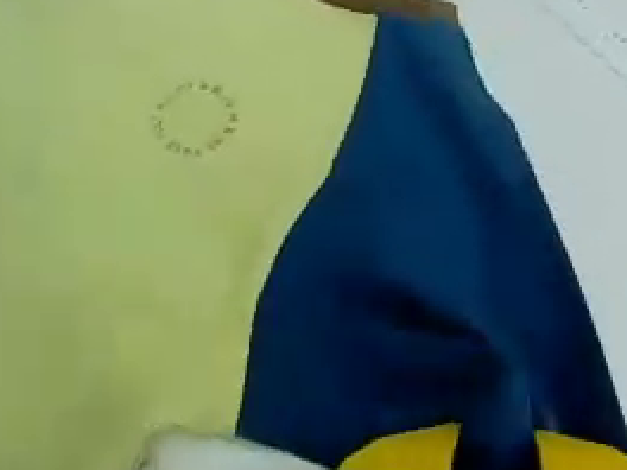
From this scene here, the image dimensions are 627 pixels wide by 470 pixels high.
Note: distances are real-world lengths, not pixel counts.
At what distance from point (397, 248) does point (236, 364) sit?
0.200ft

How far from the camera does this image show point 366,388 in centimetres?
13.2

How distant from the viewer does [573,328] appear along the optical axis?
0.143 m

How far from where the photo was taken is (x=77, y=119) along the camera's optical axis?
0.174 m

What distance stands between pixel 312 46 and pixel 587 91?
144 mm

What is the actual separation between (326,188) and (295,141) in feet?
0.078

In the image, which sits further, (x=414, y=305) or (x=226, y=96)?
(x=226, y=96)

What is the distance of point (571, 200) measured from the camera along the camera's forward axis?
181 mm

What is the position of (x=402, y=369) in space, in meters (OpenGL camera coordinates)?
(0.023, -0.037, -0.133)

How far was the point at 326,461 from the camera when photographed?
0.124 m

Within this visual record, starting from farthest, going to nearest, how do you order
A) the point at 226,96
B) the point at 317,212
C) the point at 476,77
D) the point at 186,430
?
the point at 476,77, the point at 226,96, the point at 317,212, the point at 186,430

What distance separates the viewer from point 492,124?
0.188 metres

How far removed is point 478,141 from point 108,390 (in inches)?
6.12

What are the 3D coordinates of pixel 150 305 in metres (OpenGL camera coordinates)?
(-0.049, -0.020, -0.142)

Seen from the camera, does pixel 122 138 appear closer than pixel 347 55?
Yes

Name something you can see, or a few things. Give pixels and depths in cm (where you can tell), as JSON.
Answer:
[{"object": "yellow body panel", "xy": [8, 202]}, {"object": "blue sleeve", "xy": [412, 274], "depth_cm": 14.8}]

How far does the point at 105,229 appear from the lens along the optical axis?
0.153 m

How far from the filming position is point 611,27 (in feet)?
0.869
